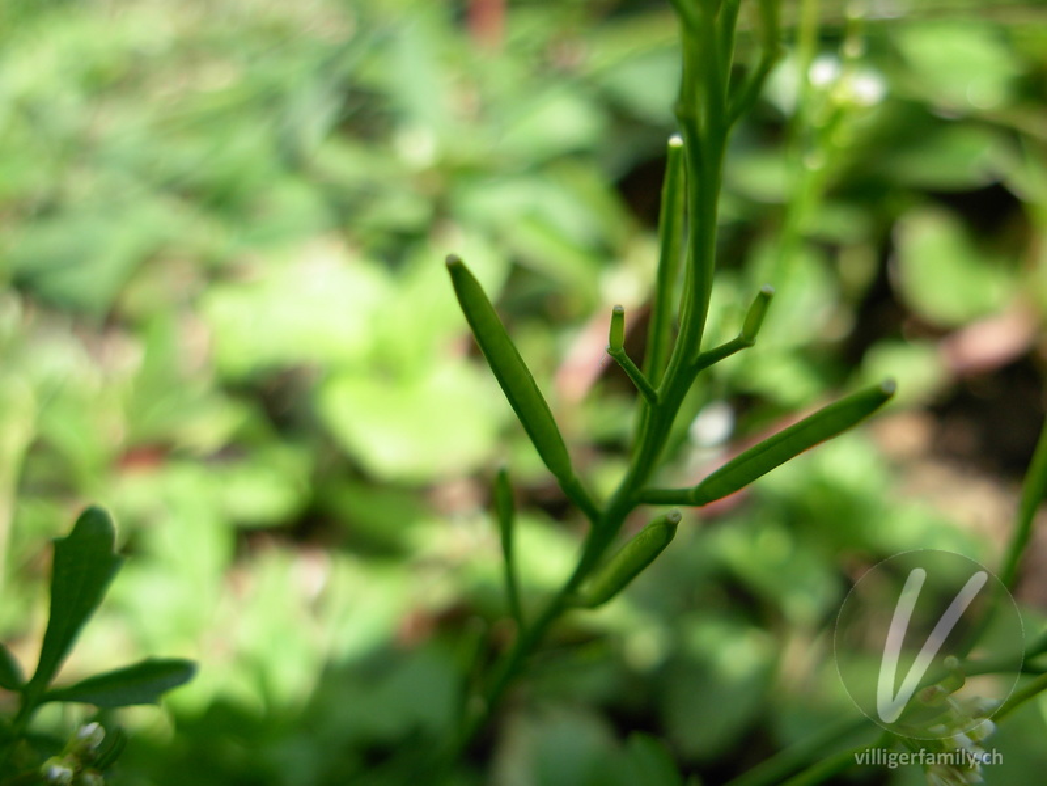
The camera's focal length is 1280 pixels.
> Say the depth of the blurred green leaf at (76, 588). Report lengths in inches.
In this image, the depth of the blurred green leaf at (76, 588) is roughly 3.8 inches.
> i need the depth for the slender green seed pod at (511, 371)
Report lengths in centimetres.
Measured from the camera, the slender green seed pod at (511, 371) is 9.0 centimetres away.
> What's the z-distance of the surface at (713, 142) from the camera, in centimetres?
Measured from the camera, the surface at (713, 142) is 8.6 centimetres away.
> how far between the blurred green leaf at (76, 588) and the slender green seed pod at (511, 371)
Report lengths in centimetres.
The distance from the blurred green leaf at (76, 588) to the slender green seed pod at (511, 371) is 3.7 centimetres.
